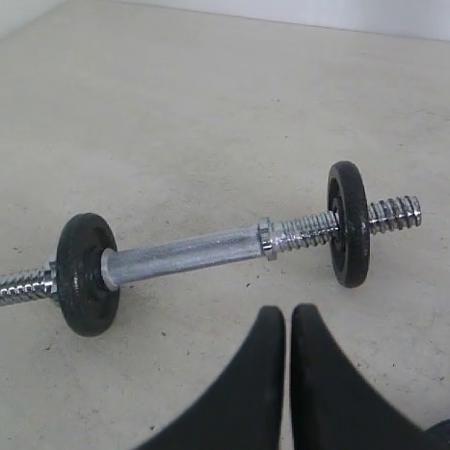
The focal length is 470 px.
Question: How far is the dumbbell bar at column 87, row 274 from my fingertips?
Answer: Approximately 26 cm

